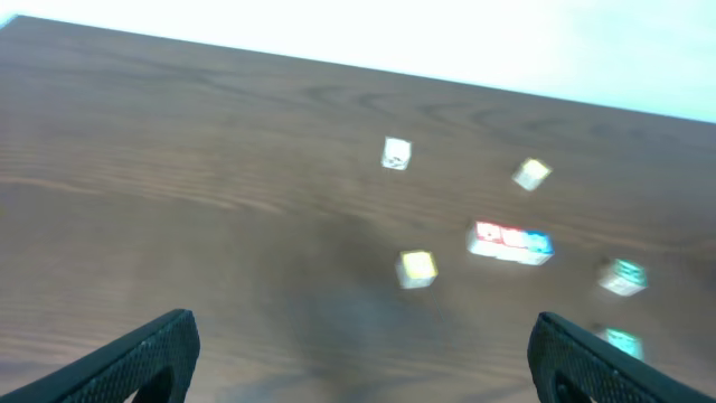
[request] For pixel column 200, row 302 and pixel column 308, row 124, whose distance to the camera is larger?
[reply] Pixel column 308, row 124.
[request] For pixel column 172, row 17 and pixel column 567, row 91, whose distance to the camera is larger?
[reply] Pixel column 567, row 91.
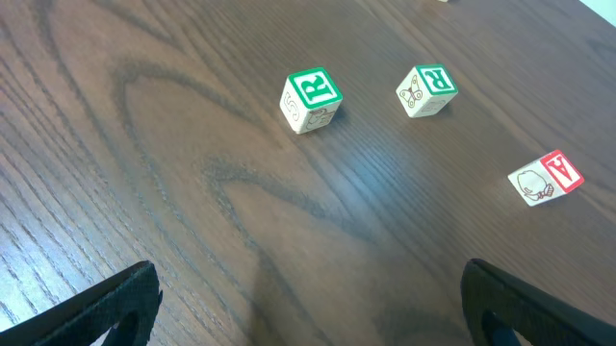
[request] For pixel column 43, row 315 and pixel column 404, row 242, whose distance to the camera is larger?
[reply] Pixel column 404, row 242.
[request] For pixel column 473, row 305 and pixel column 399, row 216, whose distance to the camera is larger?
[reply] Pixel column 399, row 216.
